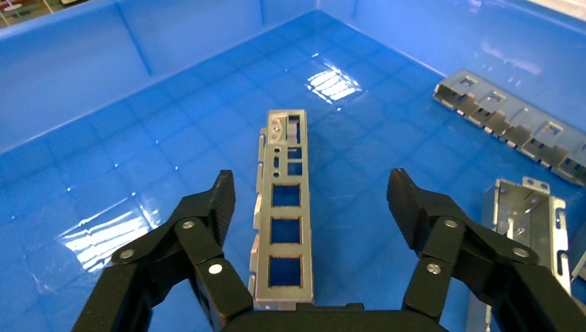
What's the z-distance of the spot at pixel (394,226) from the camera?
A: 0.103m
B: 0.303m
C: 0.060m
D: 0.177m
D
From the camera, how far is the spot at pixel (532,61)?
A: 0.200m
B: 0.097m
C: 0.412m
A
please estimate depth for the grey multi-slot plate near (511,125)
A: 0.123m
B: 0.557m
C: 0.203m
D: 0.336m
C
